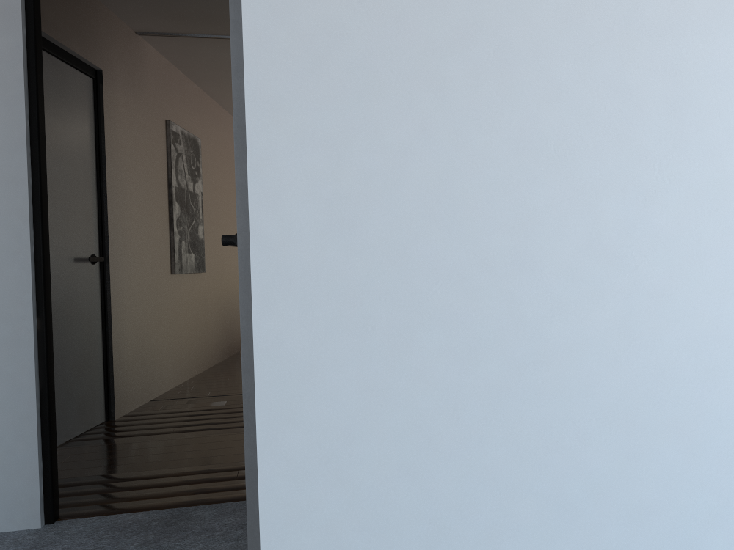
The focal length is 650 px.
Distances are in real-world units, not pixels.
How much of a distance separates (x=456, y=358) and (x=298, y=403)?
0.25 meters

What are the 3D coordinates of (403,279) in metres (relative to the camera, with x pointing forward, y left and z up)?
(1.00, -0.06, -0.01)

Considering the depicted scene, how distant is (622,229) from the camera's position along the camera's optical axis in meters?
0.98

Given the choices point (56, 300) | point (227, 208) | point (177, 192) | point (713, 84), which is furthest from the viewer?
point (227, 208)

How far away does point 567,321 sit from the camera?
3.25 ft

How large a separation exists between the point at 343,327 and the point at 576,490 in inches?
17.7

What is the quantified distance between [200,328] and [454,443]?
5008 mm

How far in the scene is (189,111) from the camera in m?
5.63

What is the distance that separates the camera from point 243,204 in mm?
1610

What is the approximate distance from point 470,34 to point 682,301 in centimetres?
54

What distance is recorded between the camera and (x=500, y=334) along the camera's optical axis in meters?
1.00

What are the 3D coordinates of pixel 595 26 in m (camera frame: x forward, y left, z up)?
(0.98, -0.36, 0.39)

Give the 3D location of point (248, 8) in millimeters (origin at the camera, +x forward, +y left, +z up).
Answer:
(1005, 178, 406)

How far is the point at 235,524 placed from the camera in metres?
2.32

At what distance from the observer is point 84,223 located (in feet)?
12.6

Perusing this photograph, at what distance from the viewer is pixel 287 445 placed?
1.02 meters

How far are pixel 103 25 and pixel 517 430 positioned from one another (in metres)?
3.96

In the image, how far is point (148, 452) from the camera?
3.32 metres

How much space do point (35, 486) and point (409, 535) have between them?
189 cm

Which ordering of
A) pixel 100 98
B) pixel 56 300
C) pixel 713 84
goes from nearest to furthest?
1. pixel 713 84
2. pixel 56 300
3. pixel 100 98

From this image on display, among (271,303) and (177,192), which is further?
(177,192)

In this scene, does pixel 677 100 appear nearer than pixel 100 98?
Yes

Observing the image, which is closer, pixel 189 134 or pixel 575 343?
pixel 575 343
